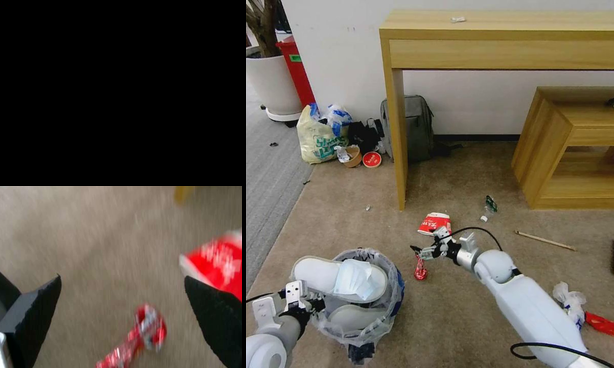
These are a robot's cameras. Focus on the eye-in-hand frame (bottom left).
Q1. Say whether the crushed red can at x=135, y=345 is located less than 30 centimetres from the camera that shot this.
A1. yes

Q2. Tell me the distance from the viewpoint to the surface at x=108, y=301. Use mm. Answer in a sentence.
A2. Measured from the camera, the surface at x=108, y=301 is 284 millimetres away.

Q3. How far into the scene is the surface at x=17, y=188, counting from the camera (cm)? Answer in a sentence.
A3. The range from the camera to the surface at x=17, y=188 is 53.5 centimetres.

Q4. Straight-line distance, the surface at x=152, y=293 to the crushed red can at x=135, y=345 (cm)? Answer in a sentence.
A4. The distance of the surface at x=152, y=293 from the crushed red can at x=135, y=345 is about 10.0 centimetres.

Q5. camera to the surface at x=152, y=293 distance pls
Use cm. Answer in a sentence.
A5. The distance between the lens and the surface at x=152, y=293 is 28.5 centimetres.

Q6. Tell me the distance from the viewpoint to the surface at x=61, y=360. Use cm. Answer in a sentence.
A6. The surface at x=61, y=360 appears at a camera distance of 24.0 centimetres.

